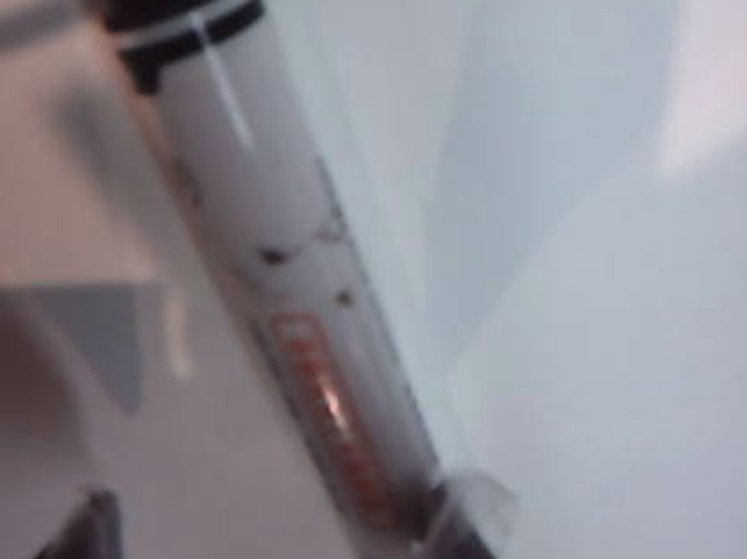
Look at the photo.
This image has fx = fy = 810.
To face the black marker at (x=252, y=233) head-on, the hand should translate 3mm left and 28mm up.
The approach depth from the fingertips to the black marker at (x=252, y=233) is about 14mm.
